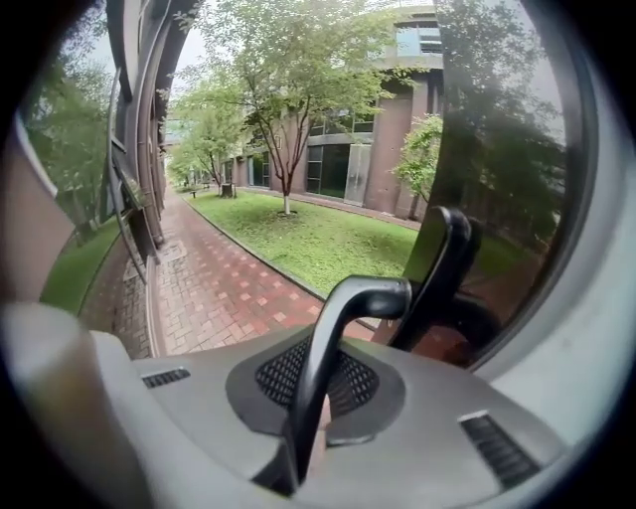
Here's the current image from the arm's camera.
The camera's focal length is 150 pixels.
Depth of the point at (357, 165) minus depth of the point at (245, 284)? Use feet.
Answer:
12.8 feet
camera distance: the point at (232, 336) less than the point at (299, 172)? Answer yes or no.
Answer:
yes
What distance separates the point at (250, 311) from the camera? Use feet.
Answer:
4.5 feet
Going by depth from the camera, is the point at (414, 173) the nearer one relative to the point at (215, 341)? Answer yes or no.
Answer:
no
